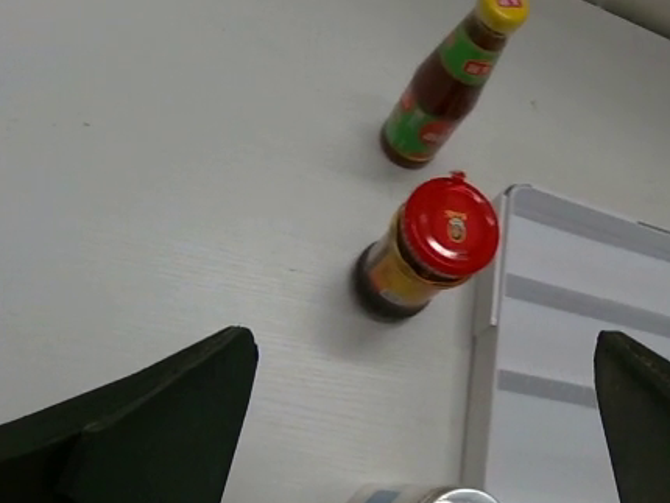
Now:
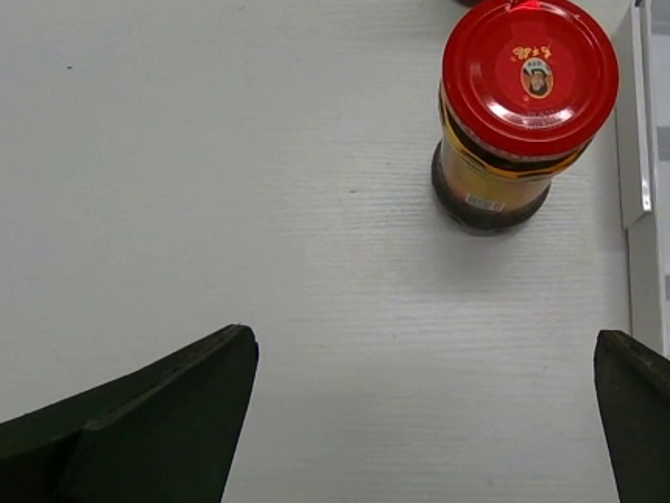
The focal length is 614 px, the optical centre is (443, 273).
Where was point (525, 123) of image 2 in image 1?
[445, 253]
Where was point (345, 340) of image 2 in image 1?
[265, 377]
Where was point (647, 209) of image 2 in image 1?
[493, 324]
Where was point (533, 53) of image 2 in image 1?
[457, 215]
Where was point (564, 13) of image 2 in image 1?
[478, 199]
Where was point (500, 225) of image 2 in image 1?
[396, 316]
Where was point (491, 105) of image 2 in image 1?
[428, 237]
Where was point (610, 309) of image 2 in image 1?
[455, 388]
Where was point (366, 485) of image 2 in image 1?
[261, 491]
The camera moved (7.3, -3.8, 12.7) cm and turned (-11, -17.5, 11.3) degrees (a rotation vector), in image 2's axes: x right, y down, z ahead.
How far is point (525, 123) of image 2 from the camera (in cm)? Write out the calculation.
Same point in image 1: (445, 253)
Lens distortion: small
With the camera's turn undone = (445, 253) rotated by (11, 17.5, -11.3) degrees = (624, 109)
Shift in x = 624 - 525 = 99 px
Pixels from centre = 624 - 443 = 181 px
Depth = (focal length × move right - pixels from centre × move ahead) / shift = (614 × 7.3 - 181 × 12.7) / 99 = (4482.2 - 2298.7) / 99 = 2183.5 / 99 = 22.1 cm
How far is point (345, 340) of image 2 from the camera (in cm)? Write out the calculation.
Same point in image 1: (265, 377)
Lens distortion: small
With the camera's turn undone = (265, 377) rotated by (11, 17.5, -11.3) degrees = (469, 269)
Shift in x = 469 - 345 = 124 px
Pixels from centre = 469 - 443 = 26 px
Depth = (focal length × move right - pixels from centre × move ahead) / shift = (614 × 7.3 - 26 × 12.7) / 124 = (4482.2 - 330.2) / 124 = 4152 / 124 = 33.5 cm
